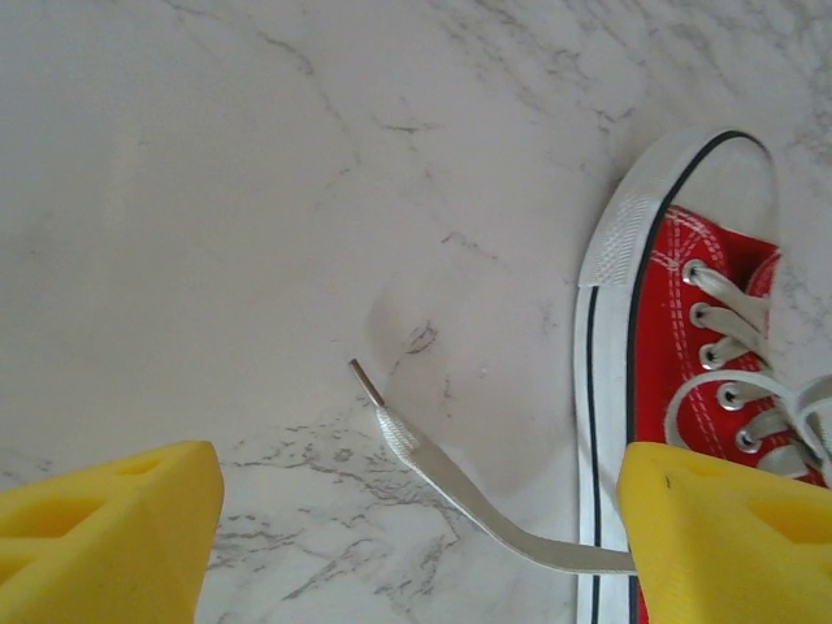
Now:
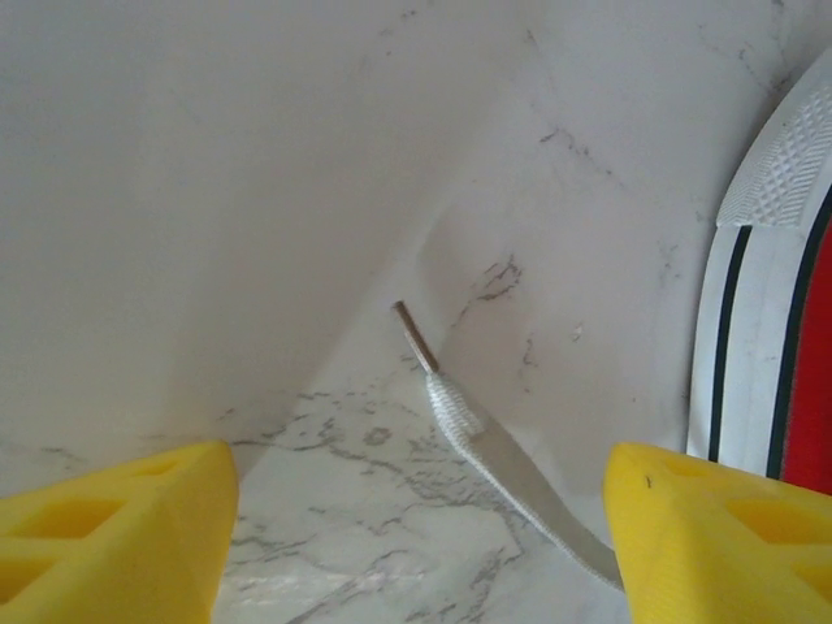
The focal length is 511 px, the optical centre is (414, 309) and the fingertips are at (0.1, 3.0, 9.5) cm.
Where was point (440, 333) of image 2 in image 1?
[383, 379]
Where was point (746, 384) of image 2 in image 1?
[607, 399]
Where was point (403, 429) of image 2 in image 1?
[361, 449]
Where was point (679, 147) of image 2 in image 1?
[543, 235]
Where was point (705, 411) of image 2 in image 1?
[585, 422]
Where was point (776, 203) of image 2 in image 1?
[611, 269]
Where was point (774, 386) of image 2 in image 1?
[623, 399]
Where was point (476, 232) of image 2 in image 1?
[402, 307]
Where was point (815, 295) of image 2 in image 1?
[642, 332]
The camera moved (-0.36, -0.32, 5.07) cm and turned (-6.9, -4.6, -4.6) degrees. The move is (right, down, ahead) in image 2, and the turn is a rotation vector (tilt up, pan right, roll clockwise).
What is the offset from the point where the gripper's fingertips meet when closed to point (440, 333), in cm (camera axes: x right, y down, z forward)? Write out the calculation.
Match in image 1: (383, 379)
Lens distortion: small
Without the rotation = (383, 379) rotated by (6.9, 4.6, 4.6) degrees = (421, 316)
Disparity in x = 421 − 440 = -19 px
Pixels from centre = 421 − 414 = 7 px
Depth = (focal length × move right − pixels from centre × move ahead) / disparity = (511 × (-0.36) − 7 × 5.07) / (-19) = (-183.96 − 35.49) / (-19) = -219.45 / (-19) = 11.5 cm
Right of the camera = (x − centre x) × depth / focal length = (440 − 414) × 11.5 / 511 = 0.6 cm
Down from the camera = (y − centre y) × depth / focal length = (333 − 309) × 11.5 / 511 = 0.5 cm
Offset = (right, down, depth) − fingertips = (0.6, 0.5, 11.5) − (0.1, 3.0, 9.5) = (0.5, -2.5, 2.0) cm
Between the fingers? no
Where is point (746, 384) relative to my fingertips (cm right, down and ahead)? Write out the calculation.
Match in image 1: (607, 399)
Lens distortion: small
Without the rotation = (607, 399) rotated by (6.9, 4.6, 4.6) degrees = (646, 356)
Disparity in x = 646 − 746 = -100 px
Pixels from centre = 646 − 414 = 232 px
Depth = (focal length × move right − pixels from centre × move ahead) / disparity = (511 × (-0.36) − 232 × 5.07) / (-100) = (-183.96 − 1176.24) / (-100) = -1360.2 / (-100) = 13.6 cm
Right of the camera ≈ 9.0 cm
Down from the camera ≈ 2.0 cm
Offset = (right, down, depth) − fingertips = (9.0, 2.0, 13.6) − (0.1, 3.0, 9.5) = (8.9, -1.0, 4.1) cm
Between the fingers? no
